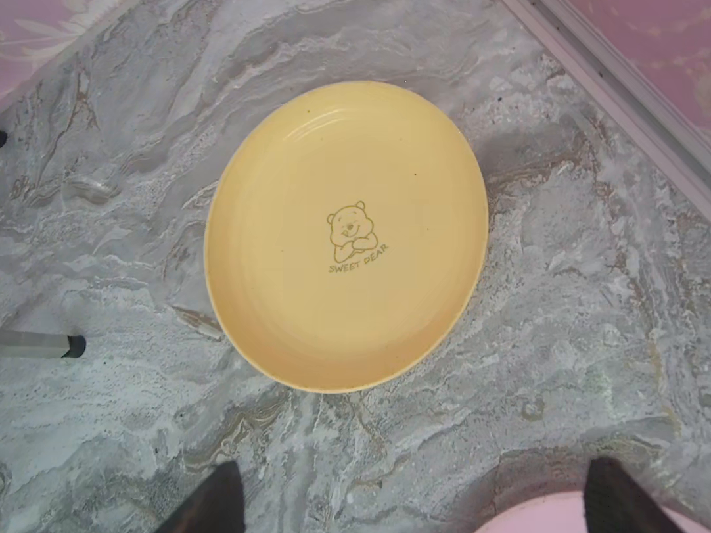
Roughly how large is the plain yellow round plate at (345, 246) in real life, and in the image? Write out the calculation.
True size ~ 19.9 cm
Edges: (271, 376), (420, 97)
Size in pixels = sqrt((420 - 271)**2 + (376 - 97)**2) = 316 px
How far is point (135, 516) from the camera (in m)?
0.31
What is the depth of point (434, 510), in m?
0.27
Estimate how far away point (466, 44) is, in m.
0.34
